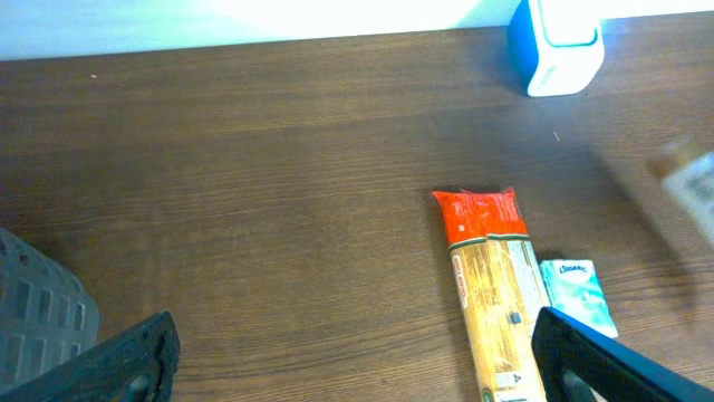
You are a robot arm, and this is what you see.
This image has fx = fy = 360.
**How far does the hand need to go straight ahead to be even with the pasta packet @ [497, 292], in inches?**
Roughly 7.7 in.

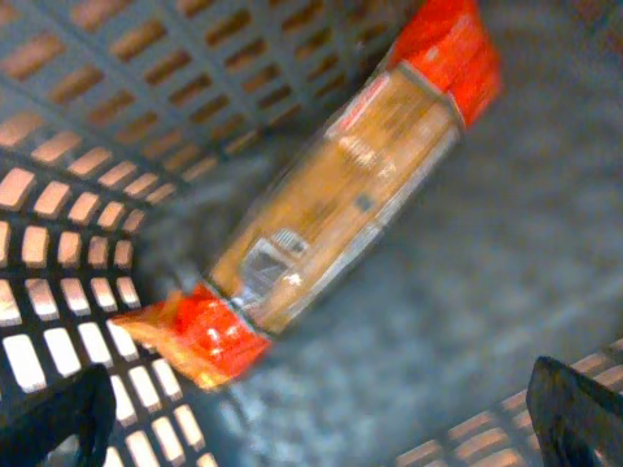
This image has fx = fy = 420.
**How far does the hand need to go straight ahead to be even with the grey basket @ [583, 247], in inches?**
Roughly 6.5 in.

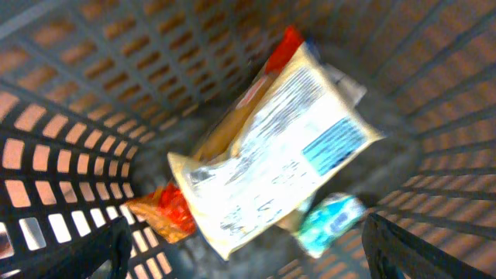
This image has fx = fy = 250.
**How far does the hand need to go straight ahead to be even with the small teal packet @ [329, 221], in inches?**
Roughly 5.2 in.

